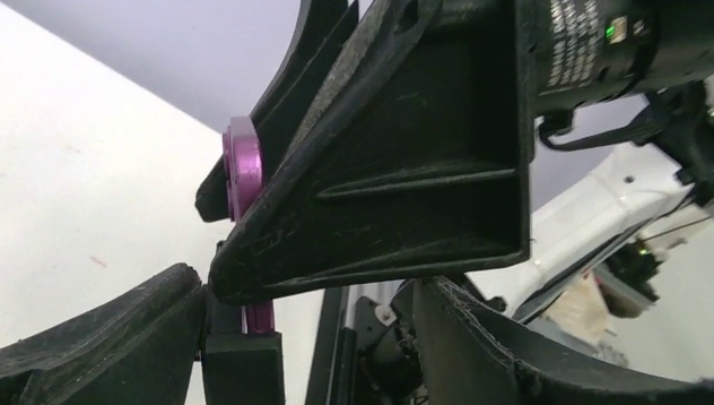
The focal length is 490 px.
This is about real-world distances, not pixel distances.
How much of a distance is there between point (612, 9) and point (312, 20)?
0.342 feet

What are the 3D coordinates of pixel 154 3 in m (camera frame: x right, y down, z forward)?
(-0.261, -0.255, 0.617)

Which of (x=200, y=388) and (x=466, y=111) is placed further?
(x=200, y=388)

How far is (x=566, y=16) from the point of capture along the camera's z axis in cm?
15.6

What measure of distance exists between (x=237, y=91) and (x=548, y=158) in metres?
0.438

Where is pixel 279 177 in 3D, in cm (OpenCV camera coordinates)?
(-2.0, -0.6, 12.2)

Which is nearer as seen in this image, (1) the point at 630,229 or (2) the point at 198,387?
(2) the point at 198,387

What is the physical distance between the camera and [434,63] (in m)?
0.122

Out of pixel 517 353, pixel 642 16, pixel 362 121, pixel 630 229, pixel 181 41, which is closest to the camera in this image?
pixel 517 353

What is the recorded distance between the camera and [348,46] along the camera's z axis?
0.425 ft

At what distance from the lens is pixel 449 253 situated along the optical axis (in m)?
0.130

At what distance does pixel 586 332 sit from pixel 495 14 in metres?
0.855

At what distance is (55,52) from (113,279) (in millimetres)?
348

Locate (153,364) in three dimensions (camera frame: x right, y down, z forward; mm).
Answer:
(-44, 35, 102)

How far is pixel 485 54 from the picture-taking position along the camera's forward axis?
0.121 m

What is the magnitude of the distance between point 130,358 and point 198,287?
0.047 metres

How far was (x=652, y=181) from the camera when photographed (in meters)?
0.413

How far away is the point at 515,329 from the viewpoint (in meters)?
0.095

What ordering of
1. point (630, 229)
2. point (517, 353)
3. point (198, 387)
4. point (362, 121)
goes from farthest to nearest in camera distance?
point (630, 229) → point (198, 387) → point (362, 121) → point (517, 353)

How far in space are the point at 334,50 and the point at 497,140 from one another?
9.8 cm

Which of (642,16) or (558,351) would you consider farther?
(642,16)

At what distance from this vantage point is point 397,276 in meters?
0.128

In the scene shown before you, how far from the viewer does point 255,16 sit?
0.623 meters
